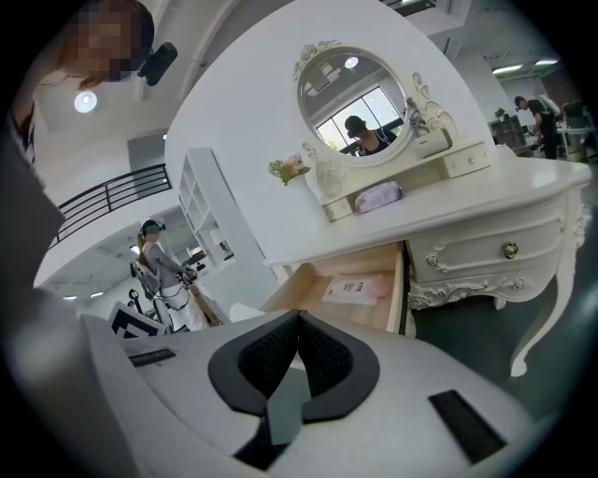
Ranking the open drawer near (360, 285) and the point at (336, 226) by distance from the camera, which comes out farther?
point at (336, 226)
Which one is deeper in the image, the point at (198, 263) or the point at (414, 315)?
point at (198, 263)
Depth to the point at (397, 325), please. Measure in m. Digits only.
0.139
I'd like the distance from the camera to the point at (253, 249). Measure in m. Digits only.
1.273
What is the true 3D distance from the point at (198, 263) to the point at (227, 204), in m? Digits only.
1.651
